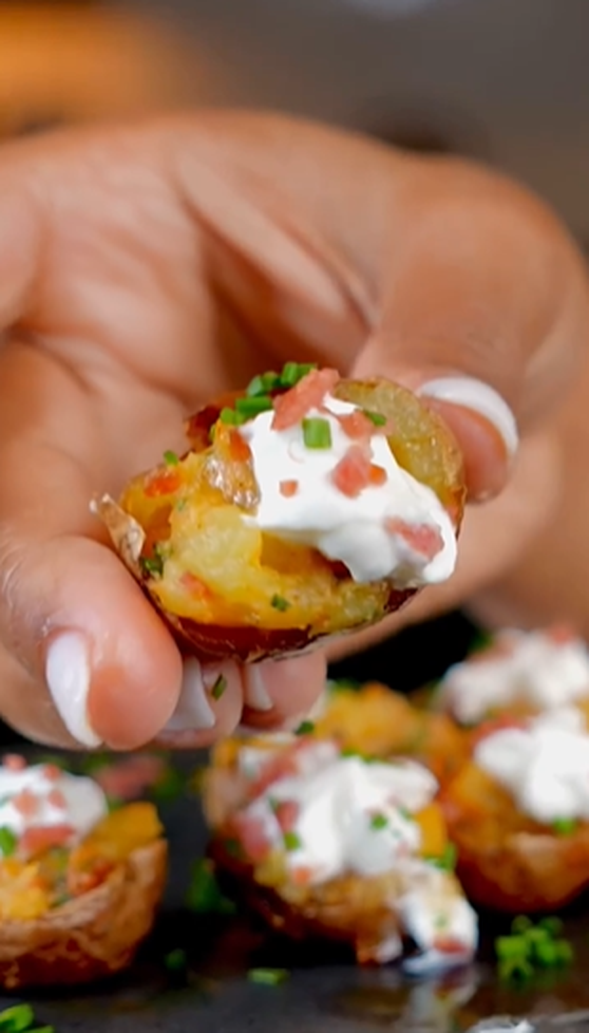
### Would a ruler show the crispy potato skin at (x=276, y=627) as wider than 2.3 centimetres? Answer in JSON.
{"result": true}

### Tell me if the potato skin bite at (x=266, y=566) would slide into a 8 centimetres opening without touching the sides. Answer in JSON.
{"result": true}

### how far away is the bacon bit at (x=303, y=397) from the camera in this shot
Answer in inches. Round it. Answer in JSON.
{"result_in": 10}

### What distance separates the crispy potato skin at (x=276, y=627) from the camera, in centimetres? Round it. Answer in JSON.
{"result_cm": 25}

